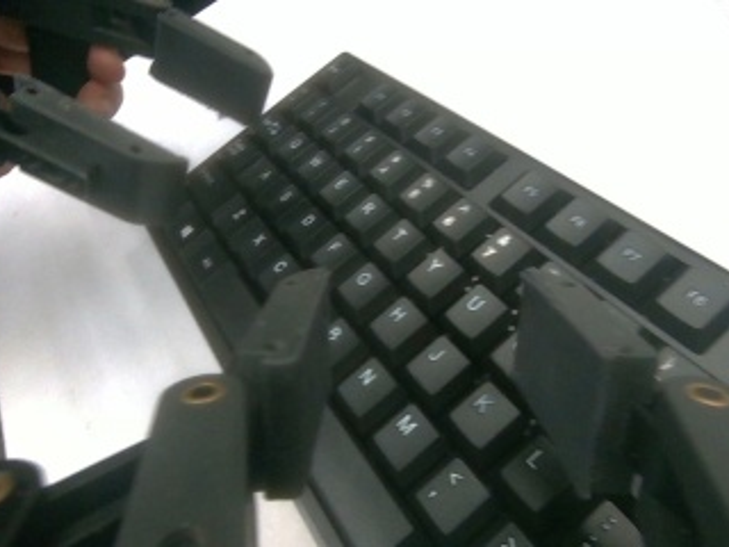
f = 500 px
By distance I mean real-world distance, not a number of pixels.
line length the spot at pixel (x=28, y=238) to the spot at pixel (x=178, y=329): 137 mm
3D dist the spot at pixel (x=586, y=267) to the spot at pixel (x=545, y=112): 94 mm
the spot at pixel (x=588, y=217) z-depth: 145 mm
